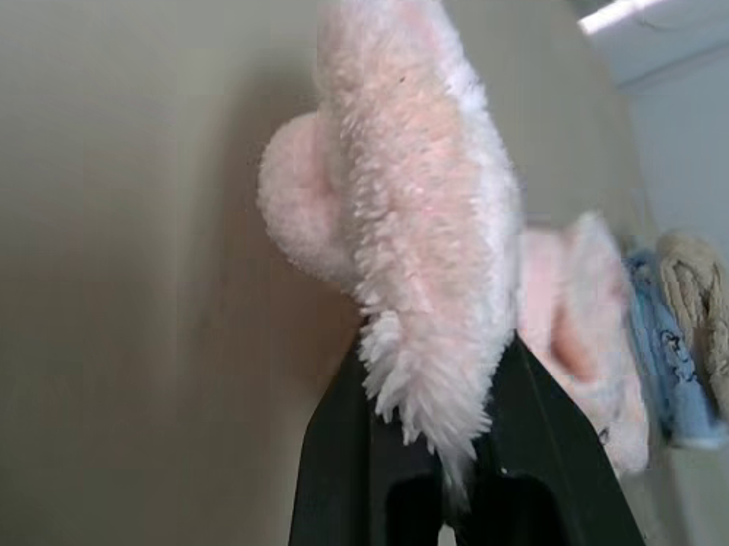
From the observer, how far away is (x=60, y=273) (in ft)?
0.358

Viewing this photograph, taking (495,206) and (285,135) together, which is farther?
(285,135)

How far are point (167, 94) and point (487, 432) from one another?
0.121 metres

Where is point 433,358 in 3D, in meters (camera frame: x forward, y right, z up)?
(0.065, 0.008, -0.010)

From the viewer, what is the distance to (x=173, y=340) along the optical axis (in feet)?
0.405

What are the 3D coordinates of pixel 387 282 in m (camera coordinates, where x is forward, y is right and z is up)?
(0.068, 0.003, -0.001)

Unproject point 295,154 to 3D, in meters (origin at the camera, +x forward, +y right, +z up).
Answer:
(0.106, -0.013, 0.022)

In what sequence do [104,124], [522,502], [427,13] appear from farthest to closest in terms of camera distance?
[104,124] → [427,13] → [522,502]

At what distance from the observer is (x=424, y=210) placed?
69 mm

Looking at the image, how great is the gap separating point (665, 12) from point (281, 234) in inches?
39.81

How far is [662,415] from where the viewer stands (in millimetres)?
450

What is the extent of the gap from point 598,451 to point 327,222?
0.172 ft

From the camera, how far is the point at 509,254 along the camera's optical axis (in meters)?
0.069

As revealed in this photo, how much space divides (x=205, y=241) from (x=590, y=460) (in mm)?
103

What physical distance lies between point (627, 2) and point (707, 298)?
2.258 feet

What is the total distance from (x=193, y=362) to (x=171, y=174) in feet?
0.152

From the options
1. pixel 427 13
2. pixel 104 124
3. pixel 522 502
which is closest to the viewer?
pixel 522 502

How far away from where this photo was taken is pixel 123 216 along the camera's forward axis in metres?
0.125

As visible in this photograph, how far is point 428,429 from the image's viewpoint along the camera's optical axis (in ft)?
0.210

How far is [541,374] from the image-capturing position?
68mm

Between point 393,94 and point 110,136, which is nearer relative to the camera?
point 393,94

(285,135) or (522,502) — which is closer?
(522,502)

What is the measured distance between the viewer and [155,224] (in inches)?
5.14
